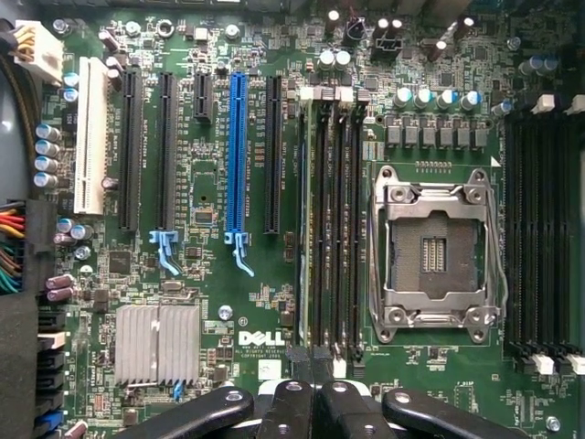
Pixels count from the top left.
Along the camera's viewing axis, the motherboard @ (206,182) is 0.212m out.
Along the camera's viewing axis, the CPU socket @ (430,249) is 0.213m out.
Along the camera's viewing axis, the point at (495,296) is 0.212m out.
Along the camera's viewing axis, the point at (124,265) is 0.208m out.
